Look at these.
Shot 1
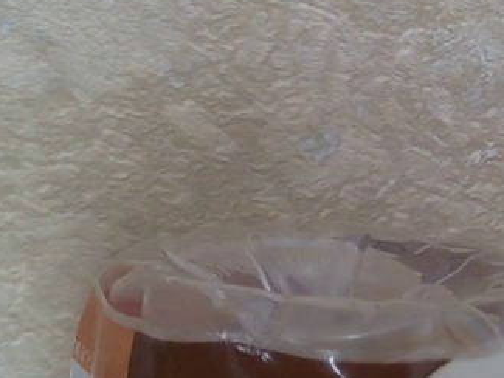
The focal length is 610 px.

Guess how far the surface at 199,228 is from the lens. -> 10.4 centimeters.
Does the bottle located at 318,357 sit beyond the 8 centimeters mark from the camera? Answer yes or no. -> No.
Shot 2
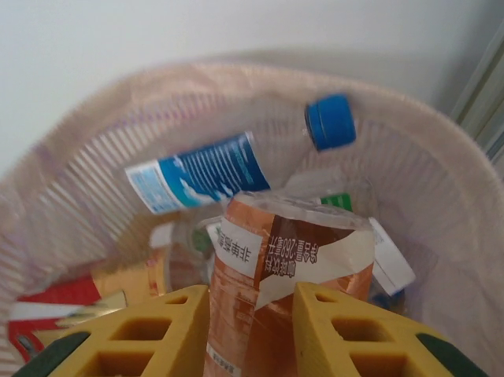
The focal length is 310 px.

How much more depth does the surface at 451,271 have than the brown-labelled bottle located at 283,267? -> 2.7 centimeters.
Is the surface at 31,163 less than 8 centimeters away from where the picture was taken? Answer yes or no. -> No.
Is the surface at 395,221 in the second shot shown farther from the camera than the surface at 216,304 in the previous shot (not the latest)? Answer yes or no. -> Yes.
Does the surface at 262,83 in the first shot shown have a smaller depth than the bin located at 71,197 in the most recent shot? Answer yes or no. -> Yes.
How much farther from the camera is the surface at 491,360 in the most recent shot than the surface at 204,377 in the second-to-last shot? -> 4.7 centimeters.
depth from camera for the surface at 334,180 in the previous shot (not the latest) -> 10.4 centimeters.
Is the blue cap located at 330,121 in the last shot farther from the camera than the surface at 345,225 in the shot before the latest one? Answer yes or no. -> Yes.
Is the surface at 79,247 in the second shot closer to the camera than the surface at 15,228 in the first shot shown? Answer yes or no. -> No.
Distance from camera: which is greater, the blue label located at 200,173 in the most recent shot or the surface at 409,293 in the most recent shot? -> The blue label located at 200,173 in the most recent shot.
